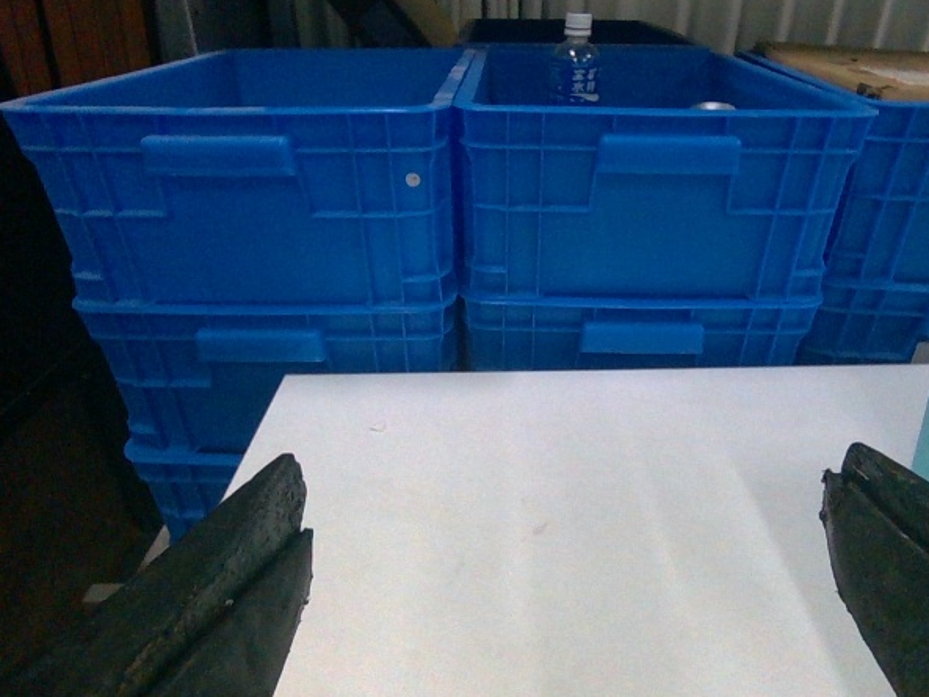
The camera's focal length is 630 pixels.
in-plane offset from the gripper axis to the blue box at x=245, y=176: 19.9 cm left / 6.3 cm down
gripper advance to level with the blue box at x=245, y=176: 37.8 cm
